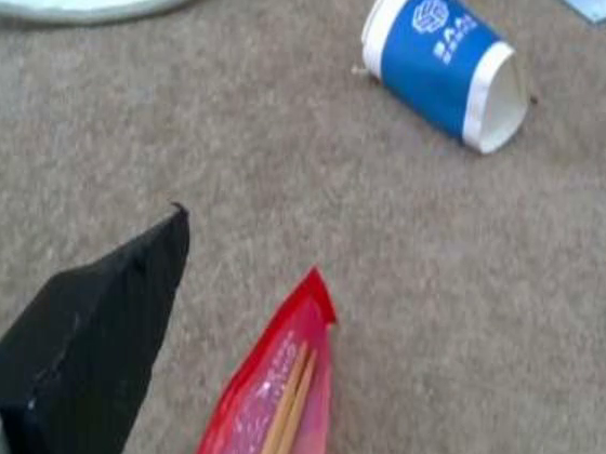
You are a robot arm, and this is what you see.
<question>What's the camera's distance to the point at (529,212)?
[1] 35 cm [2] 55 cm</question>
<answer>1</answer>
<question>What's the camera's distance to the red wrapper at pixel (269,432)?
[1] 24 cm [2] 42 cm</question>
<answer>1</answer>
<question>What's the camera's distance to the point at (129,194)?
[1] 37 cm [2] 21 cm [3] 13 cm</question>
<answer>1</answer>
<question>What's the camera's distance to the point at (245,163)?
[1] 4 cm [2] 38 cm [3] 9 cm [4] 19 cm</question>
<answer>2</answer>
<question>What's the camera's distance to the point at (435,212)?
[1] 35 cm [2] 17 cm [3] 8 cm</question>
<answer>1</answer>
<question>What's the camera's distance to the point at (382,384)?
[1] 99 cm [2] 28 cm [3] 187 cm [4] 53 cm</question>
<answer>2</answer>
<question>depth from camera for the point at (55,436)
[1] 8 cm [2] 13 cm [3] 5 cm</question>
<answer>1</answer>
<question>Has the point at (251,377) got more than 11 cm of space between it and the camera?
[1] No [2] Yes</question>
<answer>2</answer>
